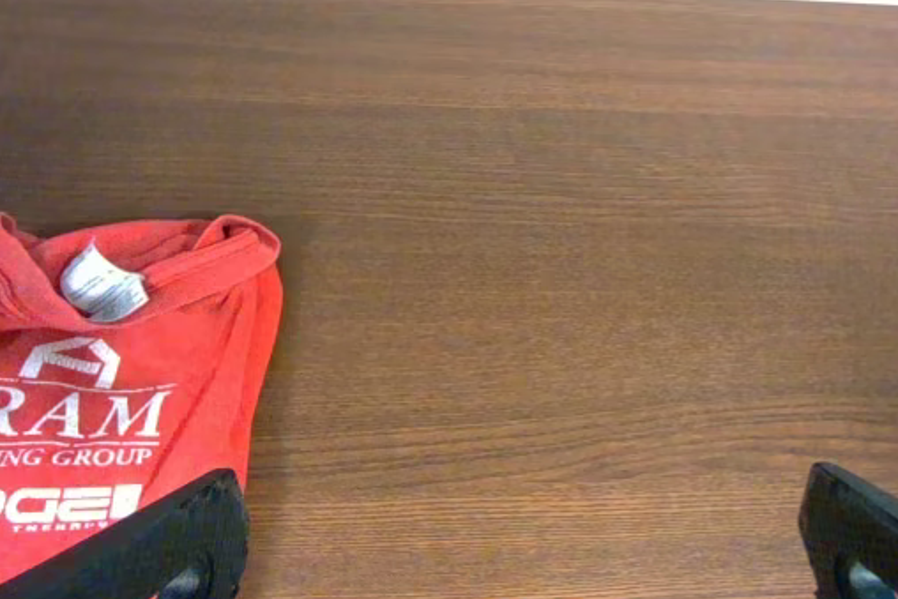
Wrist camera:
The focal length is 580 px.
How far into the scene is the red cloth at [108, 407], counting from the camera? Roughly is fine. 28 cm.
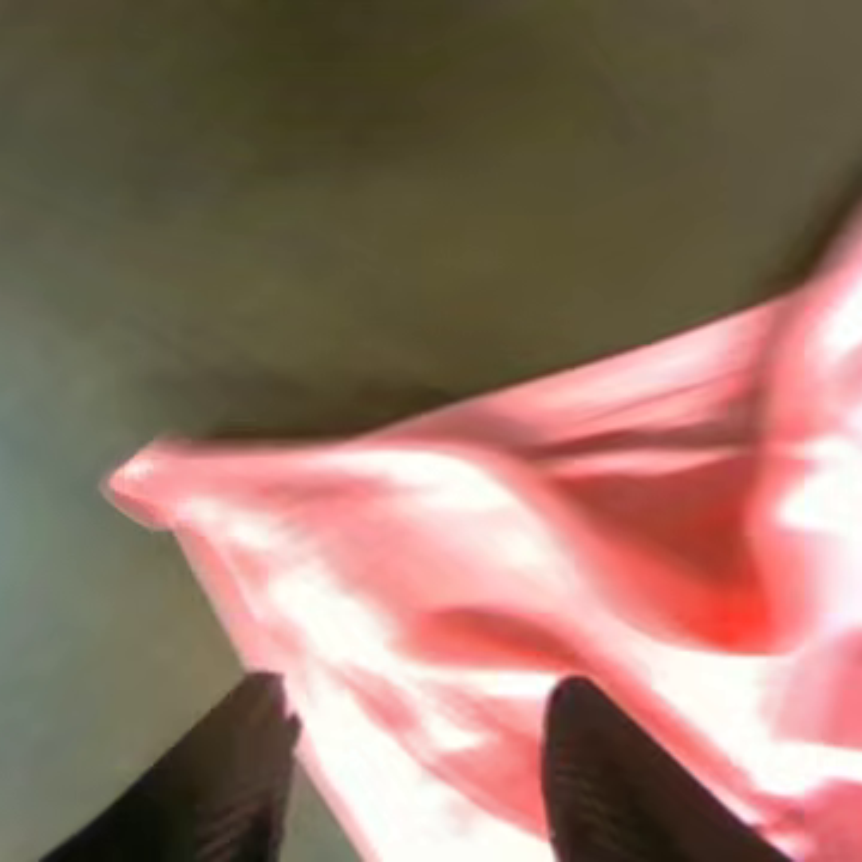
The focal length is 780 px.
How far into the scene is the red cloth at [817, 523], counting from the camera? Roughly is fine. 21 cm.
